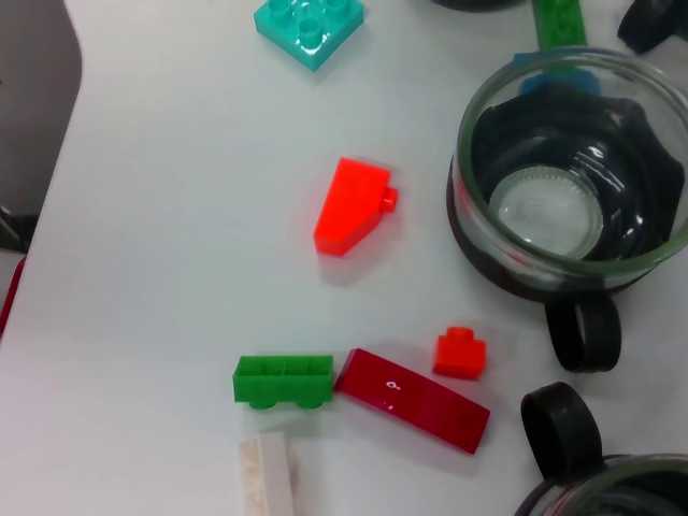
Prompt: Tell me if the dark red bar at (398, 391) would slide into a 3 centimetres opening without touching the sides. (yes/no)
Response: yes

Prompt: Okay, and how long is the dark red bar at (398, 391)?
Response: 4.8 centimetres or so.

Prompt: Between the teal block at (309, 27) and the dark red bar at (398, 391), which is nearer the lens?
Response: The closer one is the dark red bar.

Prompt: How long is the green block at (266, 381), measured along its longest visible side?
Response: 3.1 centimetres, roughly.

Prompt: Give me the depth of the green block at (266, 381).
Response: Around 20.5 centimetres.

